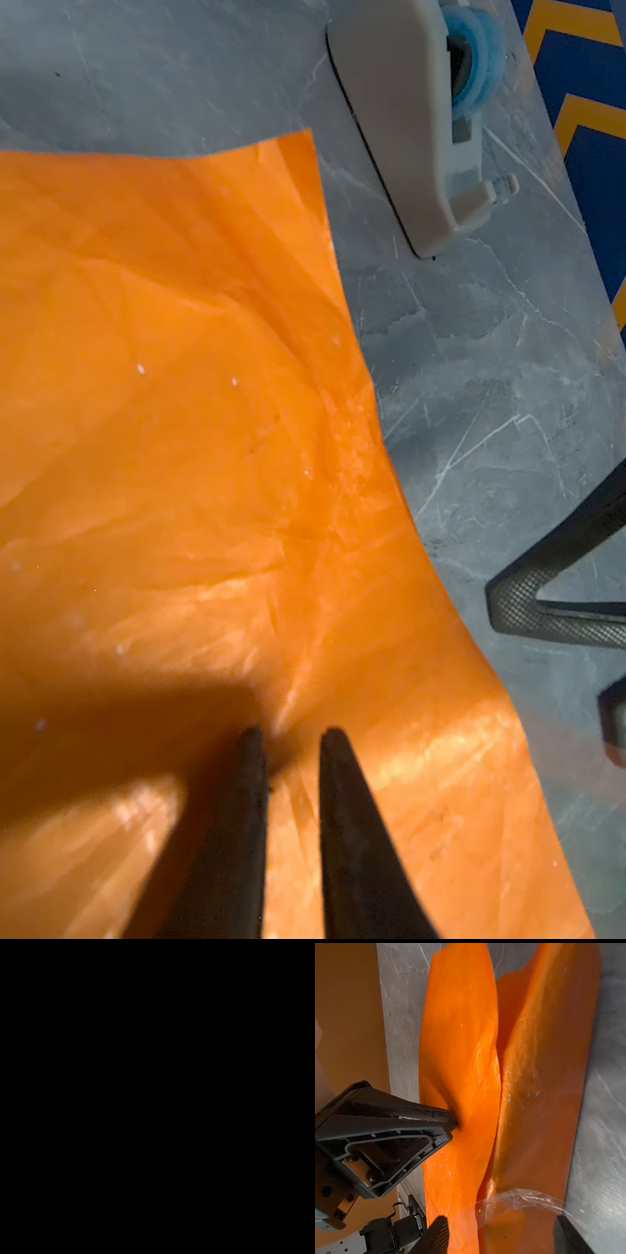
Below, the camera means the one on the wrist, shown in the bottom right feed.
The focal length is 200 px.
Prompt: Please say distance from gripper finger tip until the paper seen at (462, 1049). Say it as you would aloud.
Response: Ninety-six millimetres.

